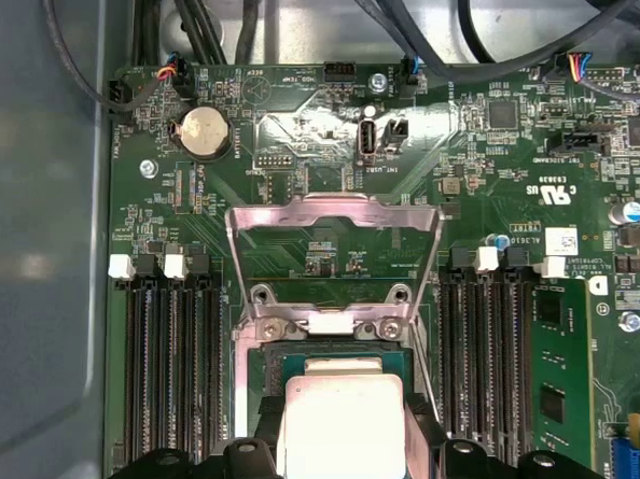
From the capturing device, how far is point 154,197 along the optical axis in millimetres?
174

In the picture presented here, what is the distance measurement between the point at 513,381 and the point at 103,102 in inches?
7.40

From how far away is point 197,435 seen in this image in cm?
16.7

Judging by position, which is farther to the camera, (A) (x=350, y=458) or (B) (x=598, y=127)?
(B) (x=598, y=127)

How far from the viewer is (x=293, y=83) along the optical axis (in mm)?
177

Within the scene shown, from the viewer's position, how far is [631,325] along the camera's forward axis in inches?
6.66

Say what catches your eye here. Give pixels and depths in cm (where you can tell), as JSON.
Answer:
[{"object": "small white sticker", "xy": [560, 238], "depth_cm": 17.3}, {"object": "cpu cover", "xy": [333, 212]}, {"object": "motherboard", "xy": [301, 126], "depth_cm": 17.6}]

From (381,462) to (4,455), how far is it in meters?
0.115

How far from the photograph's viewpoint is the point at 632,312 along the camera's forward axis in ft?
0.558

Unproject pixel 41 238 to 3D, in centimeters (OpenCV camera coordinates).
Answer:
(-9.0, 0.0, 13.6)

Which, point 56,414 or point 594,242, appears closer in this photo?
point 56,414

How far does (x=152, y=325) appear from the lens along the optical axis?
169mm

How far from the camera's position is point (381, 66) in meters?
0.178

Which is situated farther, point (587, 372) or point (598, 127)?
point (598, 127)

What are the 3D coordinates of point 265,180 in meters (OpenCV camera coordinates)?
(-0.022, -0.024, 0.175)

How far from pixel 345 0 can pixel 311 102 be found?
58 mm

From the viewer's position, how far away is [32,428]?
13.2 centimetres

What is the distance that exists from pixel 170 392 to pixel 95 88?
0.123 meters
